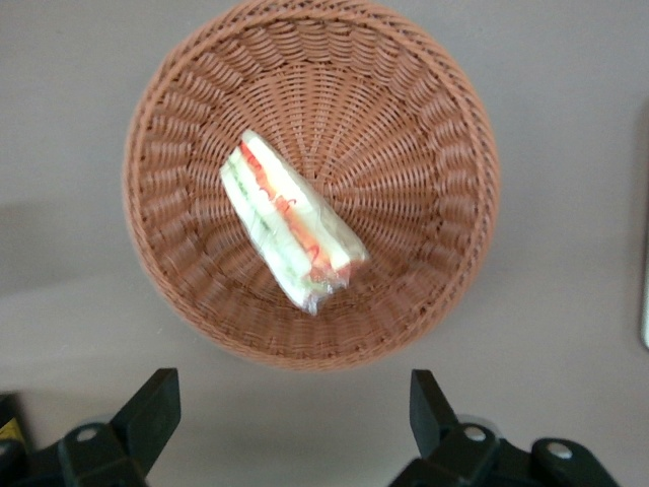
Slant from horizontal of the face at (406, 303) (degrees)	57
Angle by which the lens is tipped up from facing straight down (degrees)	14
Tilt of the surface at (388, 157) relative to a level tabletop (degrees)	3
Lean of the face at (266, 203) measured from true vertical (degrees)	47
